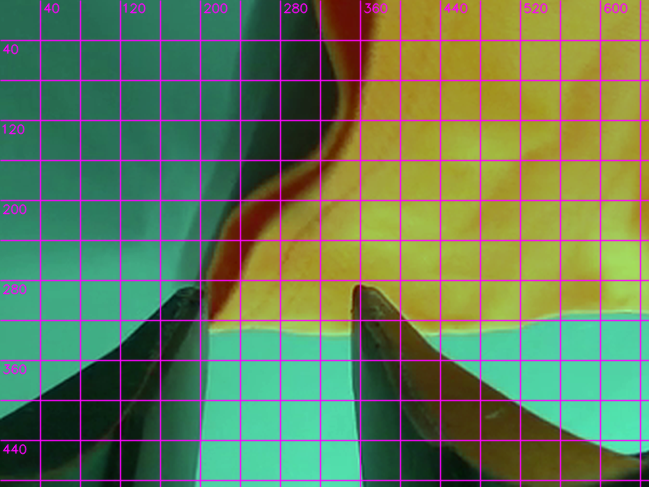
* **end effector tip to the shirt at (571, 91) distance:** 7.1 cm.
